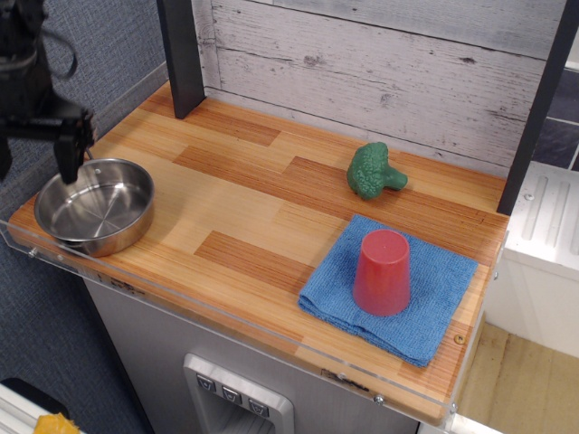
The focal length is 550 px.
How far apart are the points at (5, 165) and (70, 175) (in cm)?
5.7
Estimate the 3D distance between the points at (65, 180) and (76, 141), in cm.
3.7
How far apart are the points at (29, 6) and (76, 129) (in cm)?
9.3
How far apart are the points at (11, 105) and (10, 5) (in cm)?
7.2
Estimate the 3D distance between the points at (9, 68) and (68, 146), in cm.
7.0
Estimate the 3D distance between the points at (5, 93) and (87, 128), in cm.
5.8
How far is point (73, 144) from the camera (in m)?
0.411
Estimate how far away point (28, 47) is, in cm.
37.3
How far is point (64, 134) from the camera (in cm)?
40.6
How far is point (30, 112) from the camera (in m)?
0.390
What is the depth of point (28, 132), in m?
0.410
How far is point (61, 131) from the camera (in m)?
0.407
